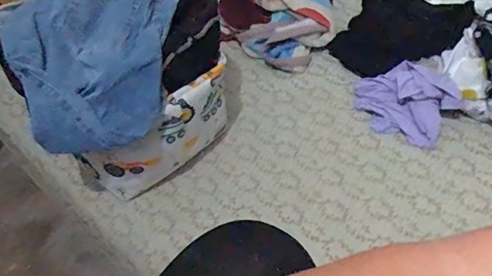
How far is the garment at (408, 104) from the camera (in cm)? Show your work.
Edges: (353, 104), (462, 104)
Real size ≈ 22.4 cm
Size in the image = 462 - 353 = 109 px
Focal length ≈ 450 px
Depth = focal length * real size / size in the image = 450 * 22.4 / 109 = 92.5 cm
